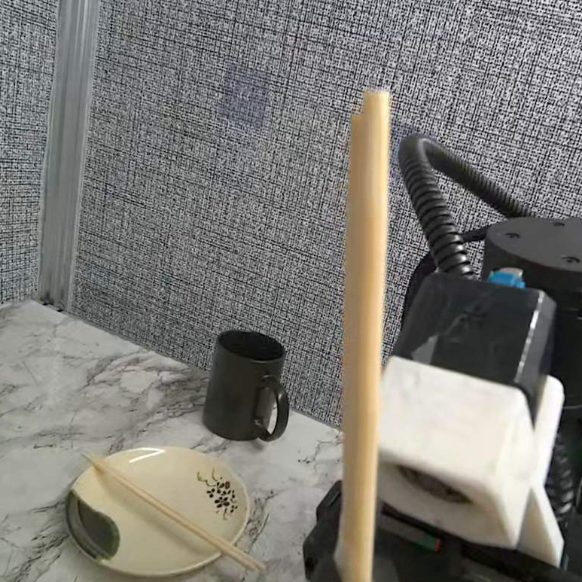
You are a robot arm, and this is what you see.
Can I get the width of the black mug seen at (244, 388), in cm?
9 centimetres
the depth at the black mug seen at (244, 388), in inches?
22 inches
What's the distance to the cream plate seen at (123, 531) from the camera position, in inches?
16 inches
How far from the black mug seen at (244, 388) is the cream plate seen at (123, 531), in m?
0.18 metres
